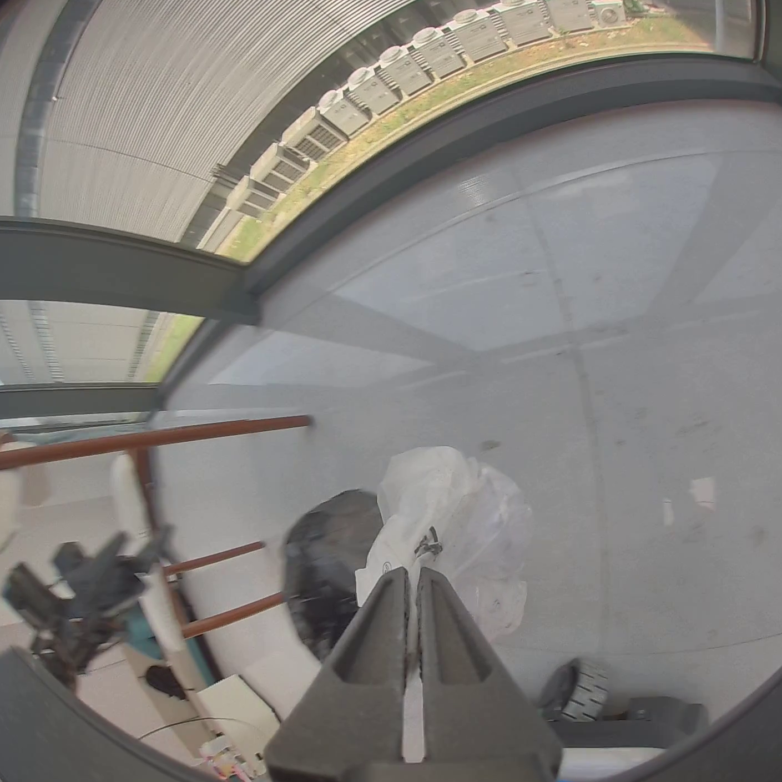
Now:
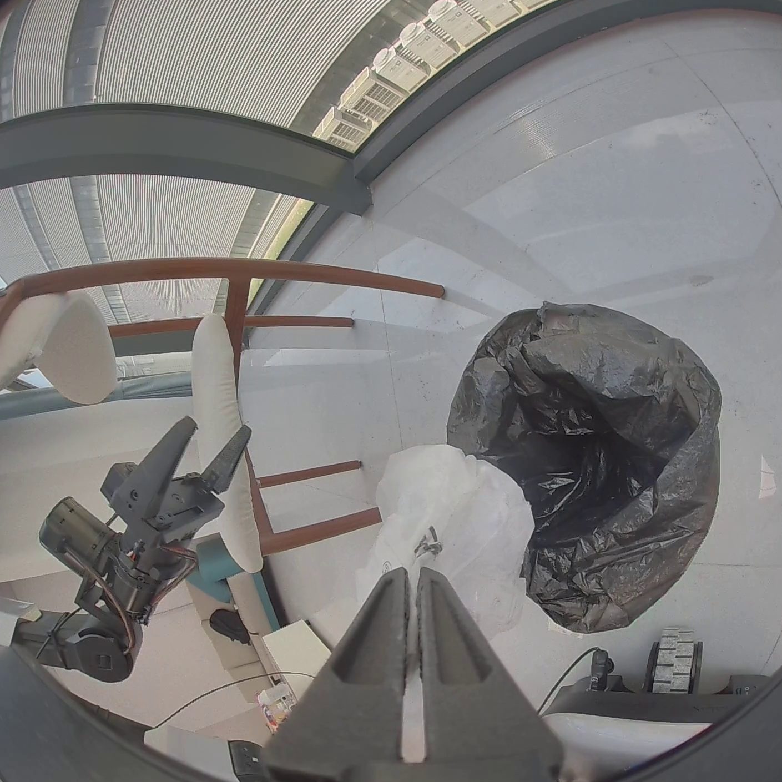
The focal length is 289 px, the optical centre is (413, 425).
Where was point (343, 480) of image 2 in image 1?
[251, 559]
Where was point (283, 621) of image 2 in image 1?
[217, 676]
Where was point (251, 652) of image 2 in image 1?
[189, 708]
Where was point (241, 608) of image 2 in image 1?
[173, 664]
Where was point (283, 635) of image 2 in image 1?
[218, 689]
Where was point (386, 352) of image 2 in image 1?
[274, 456]
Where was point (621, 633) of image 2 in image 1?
hidden
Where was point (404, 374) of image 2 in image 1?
[288, 478]
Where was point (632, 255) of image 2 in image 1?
[441, 416]
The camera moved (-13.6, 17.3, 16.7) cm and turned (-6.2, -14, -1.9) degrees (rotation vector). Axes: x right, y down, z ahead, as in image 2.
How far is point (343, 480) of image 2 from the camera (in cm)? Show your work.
Match in image 1: (251, 559)
Lens distortion: too large to triangulate
Estimated depth ≈ 97.5 cm
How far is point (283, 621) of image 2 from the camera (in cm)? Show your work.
Match in image 1: (217, 676)
Lens distortion: too large to triangulate
Estimated depth ≈ 241.5 cm
